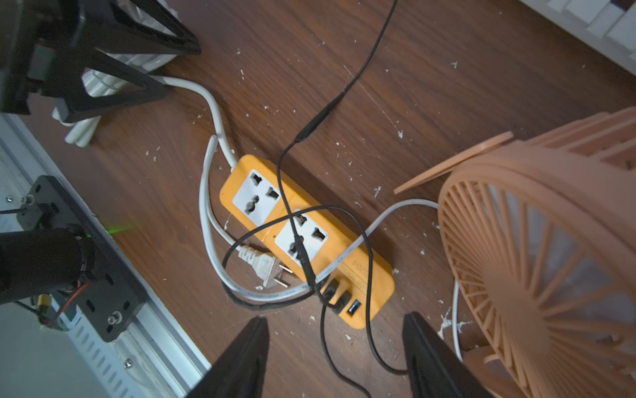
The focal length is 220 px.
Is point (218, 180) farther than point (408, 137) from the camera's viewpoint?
Yes

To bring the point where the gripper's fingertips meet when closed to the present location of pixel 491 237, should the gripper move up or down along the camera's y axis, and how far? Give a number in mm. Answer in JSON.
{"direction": "up", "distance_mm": 35}

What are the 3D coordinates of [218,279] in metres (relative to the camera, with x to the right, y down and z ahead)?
(-0.110, 0.076, 0.228)

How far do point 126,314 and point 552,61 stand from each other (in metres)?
0.45

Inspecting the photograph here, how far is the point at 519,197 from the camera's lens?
79 mm

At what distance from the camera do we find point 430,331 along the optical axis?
7.6 cm

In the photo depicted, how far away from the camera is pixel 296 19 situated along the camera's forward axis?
208 millimetres

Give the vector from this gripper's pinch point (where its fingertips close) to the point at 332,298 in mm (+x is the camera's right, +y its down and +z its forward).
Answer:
(5, 19, 75)

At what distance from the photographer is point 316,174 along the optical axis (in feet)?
0.67

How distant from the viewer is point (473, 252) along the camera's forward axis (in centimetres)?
12.2

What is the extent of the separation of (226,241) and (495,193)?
220mm

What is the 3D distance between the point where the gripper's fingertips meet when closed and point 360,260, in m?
0.08

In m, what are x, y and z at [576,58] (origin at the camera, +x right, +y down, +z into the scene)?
(0.184, -0.097, 0.162)

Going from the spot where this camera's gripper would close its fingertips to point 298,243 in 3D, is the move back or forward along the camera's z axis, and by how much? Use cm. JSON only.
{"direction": "forward", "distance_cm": 7.5}

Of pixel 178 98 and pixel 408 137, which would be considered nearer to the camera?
pixel 408 137

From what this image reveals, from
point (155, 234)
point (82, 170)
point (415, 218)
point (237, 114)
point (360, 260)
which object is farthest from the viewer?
point (82, 170)

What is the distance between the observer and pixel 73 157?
271 mm

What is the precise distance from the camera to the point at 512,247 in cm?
9.1

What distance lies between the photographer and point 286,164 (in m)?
0.21

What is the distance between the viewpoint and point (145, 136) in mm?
247

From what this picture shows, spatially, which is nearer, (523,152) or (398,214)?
(523,152)

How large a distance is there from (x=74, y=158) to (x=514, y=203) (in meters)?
0.42

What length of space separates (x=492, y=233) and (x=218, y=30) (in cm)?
28.2

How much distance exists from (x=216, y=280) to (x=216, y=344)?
0.06 metres

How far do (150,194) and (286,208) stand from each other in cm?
17.6

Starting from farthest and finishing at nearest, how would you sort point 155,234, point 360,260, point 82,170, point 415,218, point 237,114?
point 82,170, point 155,234, point 237,114, point 415,218, point 360,260

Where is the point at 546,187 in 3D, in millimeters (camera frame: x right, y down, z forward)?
(69, -4, 70)
